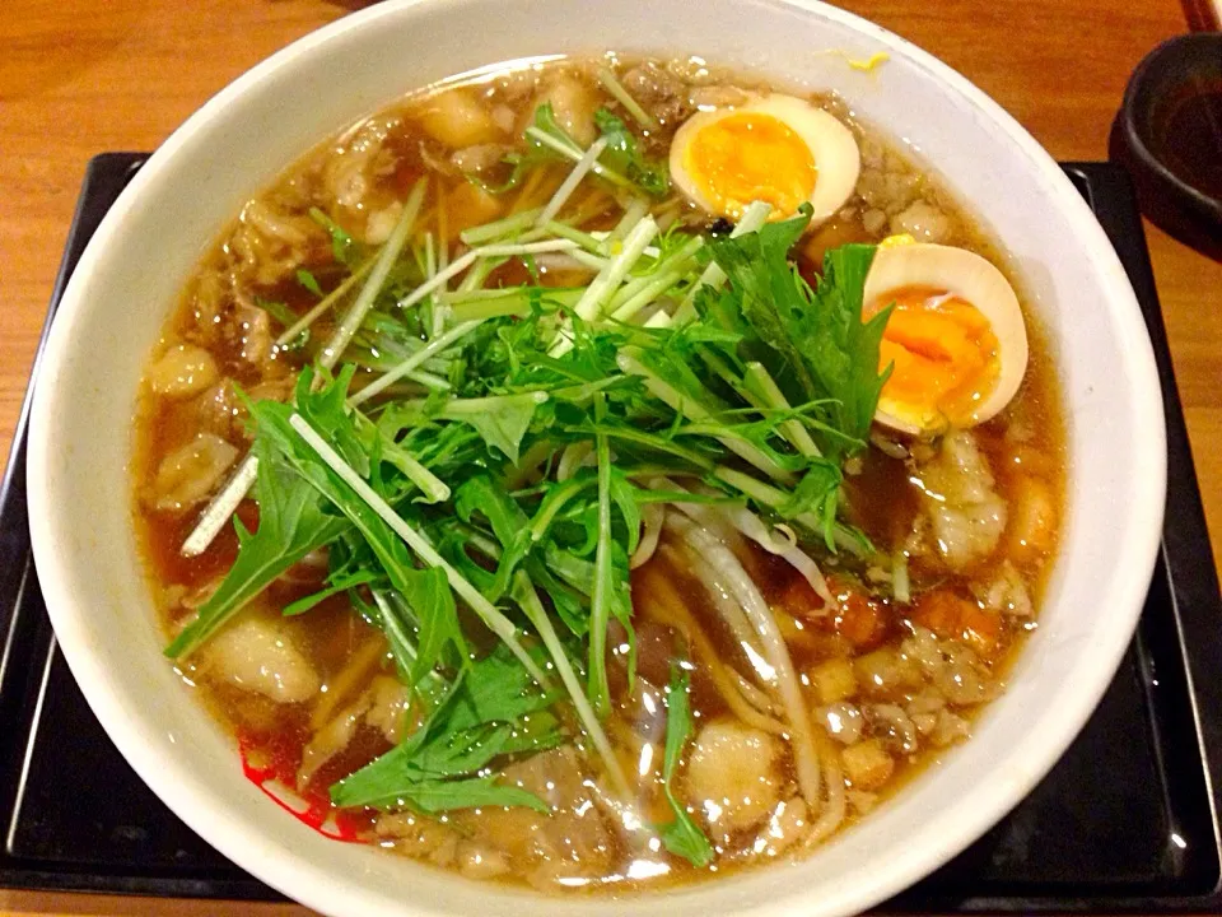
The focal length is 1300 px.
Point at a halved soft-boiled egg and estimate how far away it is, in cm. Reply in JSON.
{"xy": [765, 158], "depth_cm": 29.5}
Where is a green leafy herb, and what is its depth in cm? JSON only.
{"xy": [461, 745], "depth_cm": 23.2}
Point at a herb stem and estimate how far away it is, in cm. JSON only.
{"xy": [419, 547], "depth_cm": 22.6}
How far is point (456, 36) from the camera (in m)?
0.297
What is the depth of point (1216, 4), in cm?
35.9
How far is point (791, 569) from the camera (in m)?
0.256
